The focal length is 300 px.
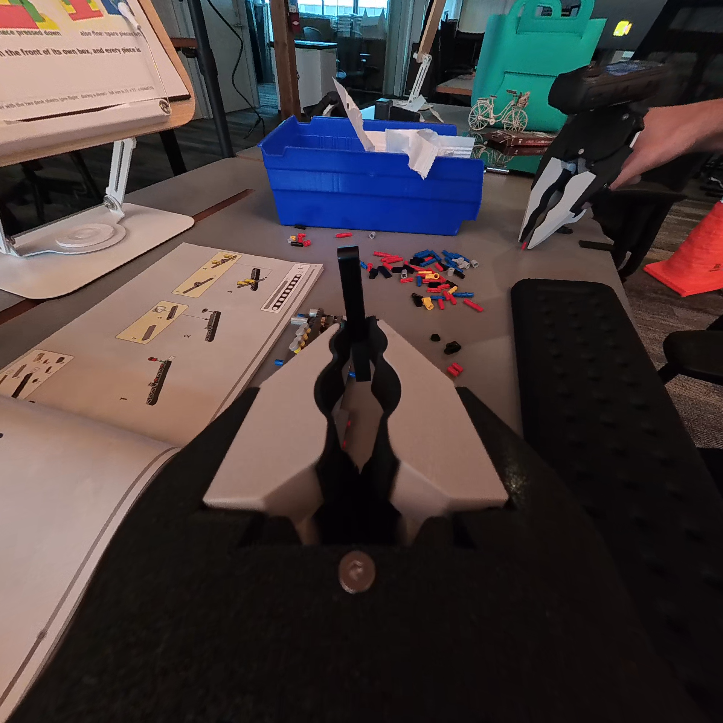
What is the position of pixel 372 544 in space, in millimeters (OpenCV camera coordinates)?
(7, 105, 173)

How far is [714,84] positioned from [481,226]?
35.37 inches

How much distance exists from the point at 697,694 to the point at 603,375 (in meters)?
0.178

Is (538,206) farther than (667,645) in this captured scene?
Yes

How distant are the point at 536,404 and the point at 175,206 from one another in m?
0.576

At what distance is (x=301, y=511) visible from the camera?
68 millimetres

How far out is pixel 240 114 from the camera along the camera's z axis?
436.7 centimetres

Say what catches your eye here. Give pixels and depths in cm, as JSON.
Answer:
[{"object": "black beam", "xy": [351, 289], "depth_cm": 12.3}, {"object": "open instruction booklet", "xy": [156, 332], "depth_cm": 28.2}, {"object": "blue bin", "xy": [371, 183], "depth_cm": 39.9}, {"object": "small partly built assembly", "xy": [309, 328], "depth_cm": 24.6}]

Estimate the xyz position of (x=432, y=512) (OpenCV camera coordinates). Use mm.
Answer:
(15, 33, 66)

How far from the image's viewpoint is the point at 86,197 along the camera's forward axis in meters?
1.851

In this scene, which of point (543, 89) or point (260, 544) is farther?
point (543, 89)

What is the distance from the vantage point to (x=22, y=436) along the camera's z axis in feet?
0.584

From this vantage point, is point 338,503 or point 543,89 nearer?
point 338,503

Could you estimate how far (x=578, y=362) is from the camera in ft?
0.816

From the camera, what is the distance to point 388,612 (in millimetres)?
45

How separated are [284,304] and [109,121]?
23.5cm

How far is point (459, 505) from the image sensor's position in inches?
2.52

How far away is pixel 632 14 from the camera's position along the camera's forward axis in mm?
4246
